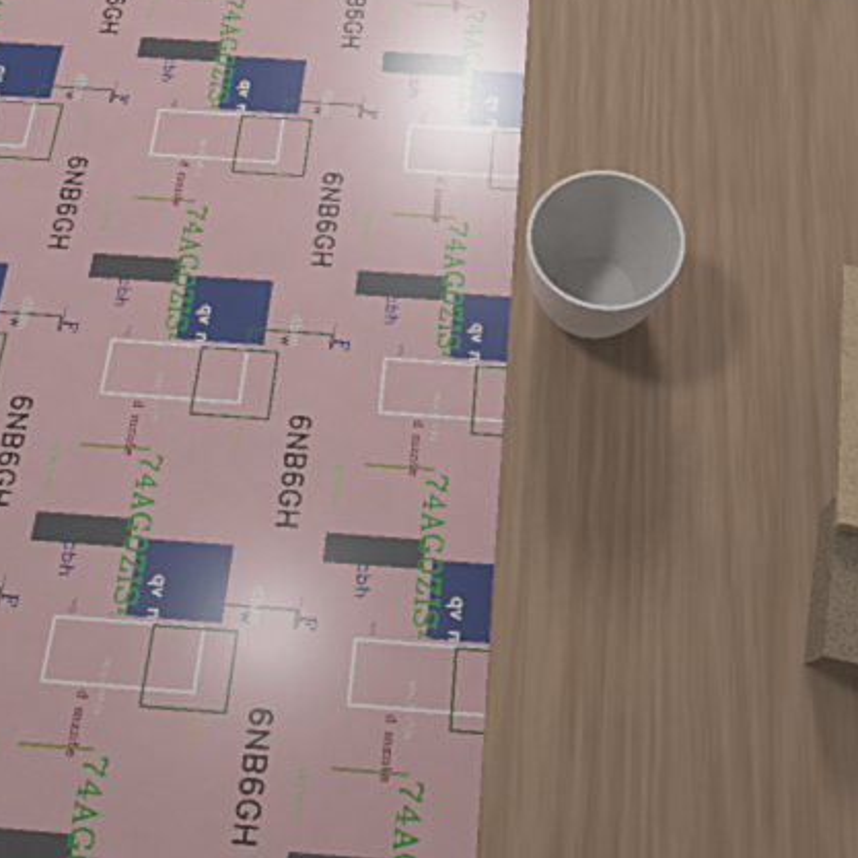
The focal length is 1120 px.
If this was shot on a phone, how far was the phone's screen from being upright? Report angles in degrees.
~71°
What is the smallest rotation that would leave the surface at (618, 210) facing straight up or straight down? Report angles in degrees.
~80°
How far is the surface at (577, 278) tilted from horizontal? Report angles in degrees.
~0°
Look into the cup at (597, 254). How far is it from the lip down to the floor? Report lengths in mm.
~76 mm
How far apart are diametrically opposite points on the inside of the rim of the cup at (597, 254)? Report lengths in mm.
~86 mm
